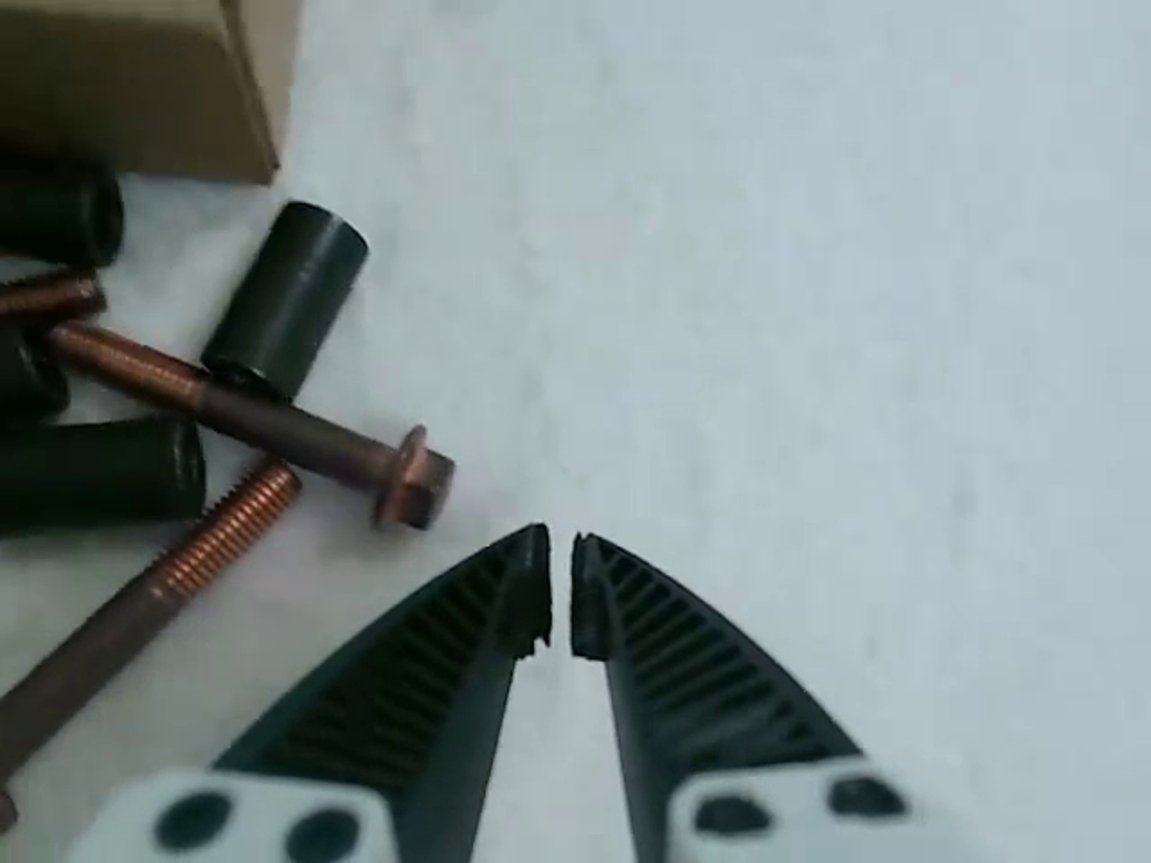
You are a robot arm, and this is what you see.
Measured along its longest side, the sleeve @ (285, 297) is about 1.3 in.
The threaded bolt @ (144, 603) lies at roughly 5.1 in from the camera.
The depth of the flanged bolt @ (250, 416) is 5.5 in.
